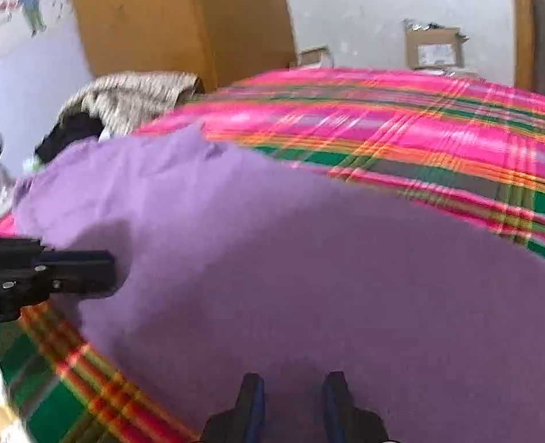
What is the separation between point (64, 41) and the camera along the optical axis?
1.365 meters

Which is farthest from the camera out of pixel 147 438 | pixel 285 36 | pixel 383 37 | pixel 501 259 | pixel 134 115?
pixel 285 36

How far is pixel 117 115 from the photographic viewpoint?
939 millimetres

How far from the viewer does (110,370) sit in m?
0.161

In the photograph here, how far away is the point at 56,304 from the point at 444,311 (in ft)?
0.814

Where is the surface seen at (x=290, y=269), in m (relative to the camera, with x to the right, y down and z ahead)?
(0.010, 0.025, 0.186)

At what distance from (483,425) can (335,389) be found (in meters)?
0.059

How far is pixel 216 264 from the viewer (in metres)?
0.205

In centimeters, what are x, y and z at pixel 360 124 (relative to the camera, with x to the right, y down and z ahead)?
(9.7, -11.4, 38.7)

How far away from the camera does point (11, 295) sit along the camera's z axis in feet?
0.471

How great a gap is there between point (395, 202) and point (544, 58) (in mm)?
1583

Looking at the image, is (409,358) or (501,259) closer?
(409,358)

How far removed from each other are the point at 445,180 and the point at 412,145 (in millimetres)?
76

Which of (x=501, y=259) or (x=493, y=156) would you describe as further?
(x=493, y=156)

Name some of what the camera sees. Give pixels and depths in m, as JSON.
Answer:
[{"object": "plaid cover", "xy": [443, 139], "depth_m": 0.321}]

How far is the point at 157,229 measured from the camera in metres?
0.255

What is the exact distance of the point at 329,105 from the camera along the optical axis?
47.2 centimetres

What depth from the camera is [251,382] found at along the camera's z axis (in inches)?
4.12
